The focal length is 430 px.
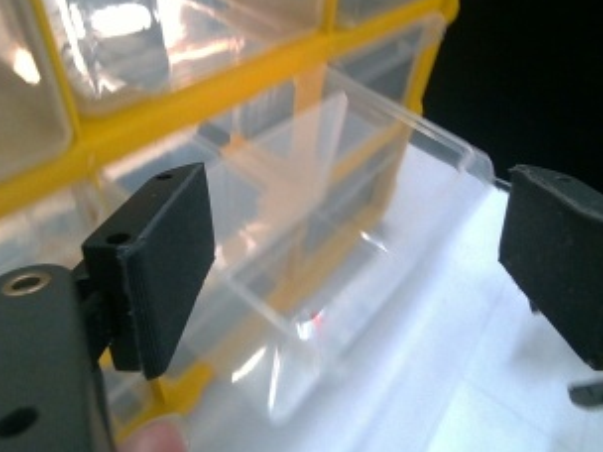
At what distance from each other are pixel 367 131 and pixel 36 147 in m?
0.142

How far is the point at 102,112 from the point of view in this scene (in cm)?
13.4

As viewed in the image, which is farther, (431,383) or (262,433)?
(431,383)

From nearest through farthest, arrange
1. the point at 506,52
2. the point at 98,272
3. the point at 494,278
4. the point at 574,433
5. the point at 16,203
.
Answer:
the point at 98,272, the point at 16,203, the point at 574,433, the point at 494,278, the point at 506,52

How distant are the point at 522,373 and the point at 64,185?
343mm

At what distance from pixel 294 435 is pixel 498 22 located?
736mm

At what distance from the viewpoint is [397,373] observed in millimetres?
319

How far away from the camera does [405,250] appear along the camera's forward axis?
0.469 feet

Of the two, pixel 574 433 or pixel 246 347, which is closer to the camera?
pixel 246 347

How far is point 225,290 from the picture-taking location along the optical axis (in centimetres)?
11.6

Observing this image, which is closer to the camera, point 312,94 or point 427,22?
point 312,94

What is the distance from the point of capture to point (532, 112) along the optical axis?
0.758 meters

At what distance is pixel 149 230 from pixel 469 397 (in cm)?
30.4

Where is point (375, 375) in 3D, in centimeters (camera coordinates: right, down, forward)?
(5.6, 11.1, 31.6)

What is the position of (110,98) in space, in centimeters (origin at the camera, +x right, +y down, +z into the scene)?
(-5.8, -3.9, 13.6)

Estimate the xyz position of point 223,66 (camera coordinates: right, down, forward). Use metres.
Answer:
(-0.030, -0.061, 0.168)

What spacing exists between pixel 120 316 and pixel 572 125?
0.844 meters

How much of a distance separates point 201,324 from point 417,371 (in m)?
0.218

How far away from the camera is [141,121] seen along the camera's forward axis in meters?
0.140

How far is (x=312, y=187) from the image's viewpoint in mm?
242

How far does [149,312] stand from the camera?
8.2 cm

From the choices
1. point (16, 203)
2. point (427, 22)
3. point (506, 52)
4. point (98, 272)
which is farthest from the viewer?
point (506, 52)

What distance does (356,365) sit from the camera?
1.049 feet
